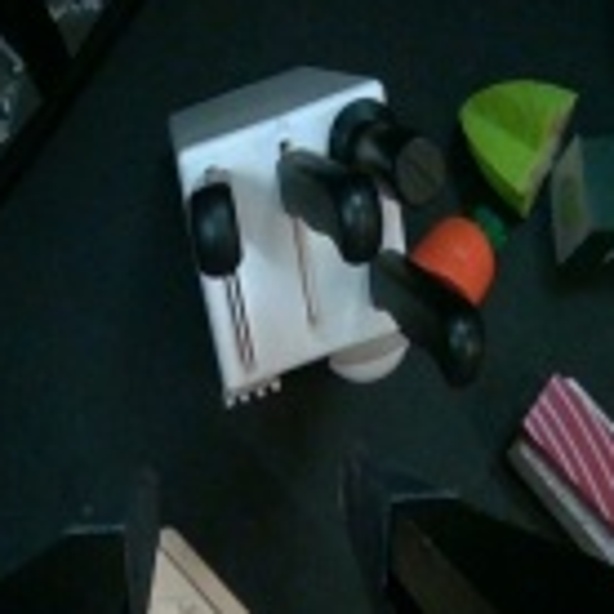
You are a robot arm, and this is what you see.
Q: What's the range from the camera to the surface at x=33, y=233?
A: Somewhere near 39.4 cm.
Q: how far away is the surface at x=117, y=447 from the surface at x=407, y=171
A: Close to 20.9 cm.
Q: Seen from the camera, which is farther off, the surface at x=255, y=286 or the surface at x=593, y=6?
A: The surface at x=593, y=6 lies farther out.
